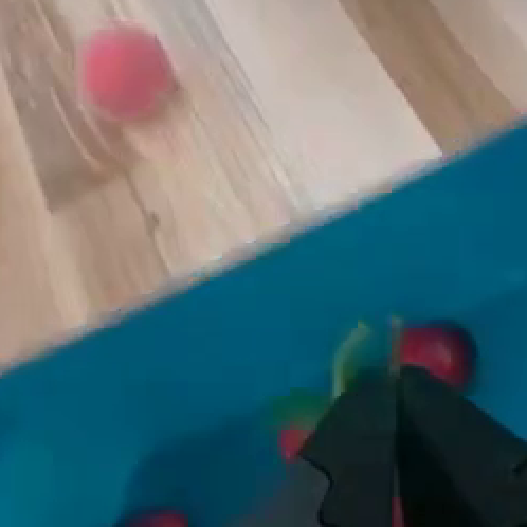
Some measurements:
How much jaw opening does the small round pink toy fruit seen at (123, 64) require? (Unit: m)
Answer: 0.032 m
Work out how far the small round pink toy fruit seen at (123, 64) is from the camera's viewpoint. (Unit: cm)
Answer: 24.3 cm
